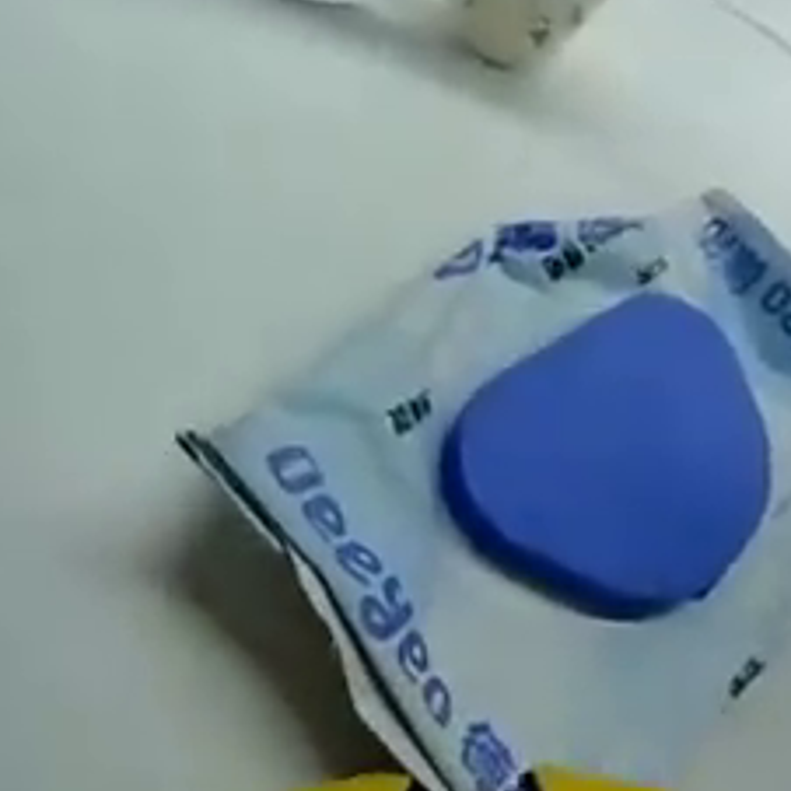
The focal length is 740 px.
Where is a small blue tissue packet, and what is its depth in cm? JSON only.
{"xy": [453, 505], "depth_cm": 16.0}
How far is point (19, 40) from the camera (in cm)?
16.9
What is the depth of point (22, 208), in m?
0.149
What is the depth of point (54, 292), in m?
0.145
